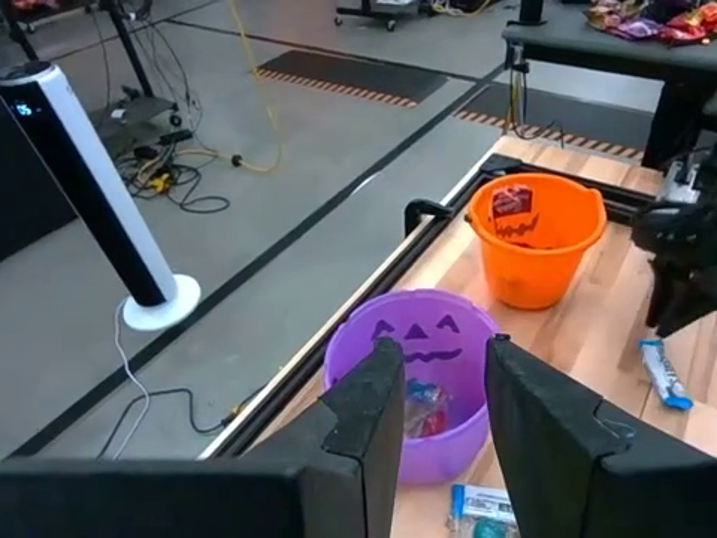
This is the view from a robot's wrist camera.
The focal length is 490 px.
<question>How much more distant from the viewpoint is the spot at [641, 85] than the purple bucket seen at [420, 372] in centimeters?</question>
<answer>approximately 223cm</answer>
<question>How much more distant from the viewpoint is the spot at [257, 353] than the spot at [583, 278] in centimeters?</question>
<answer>approximately 108cm</answer>
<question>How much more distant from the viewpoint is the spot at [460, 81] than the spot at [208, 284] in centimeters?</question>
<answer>approximately 111cm</answer>
